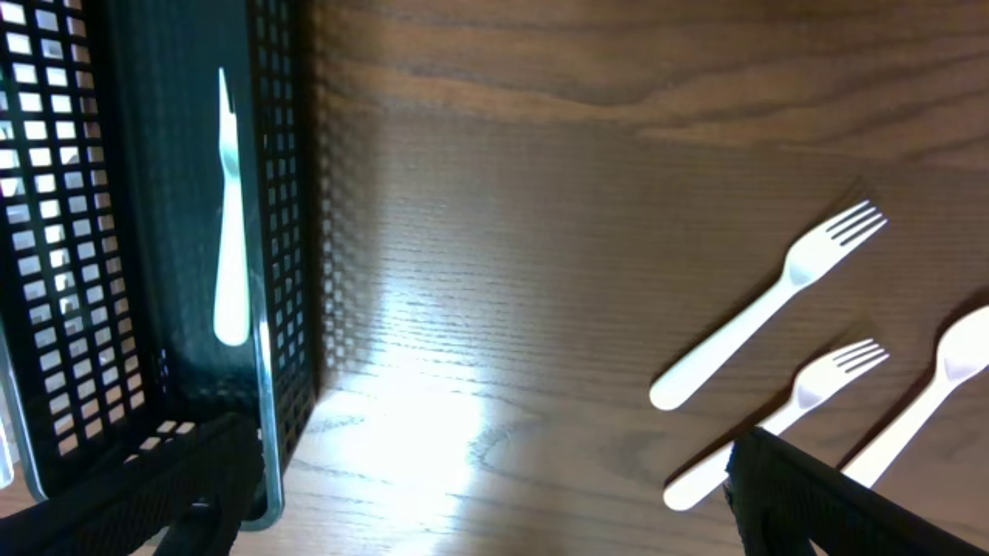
Query: Which side should I shove the black basket seen at column 125, row 372 from, right or left, so it slides out of the frame across the closer side edge? Format: JSON
Result: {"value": "right"}
Query: Swiping the spoon seen at column 963, row 348 away from the gripper: right or left, from the camera's view? Format: JSON
Result: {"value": "right"}
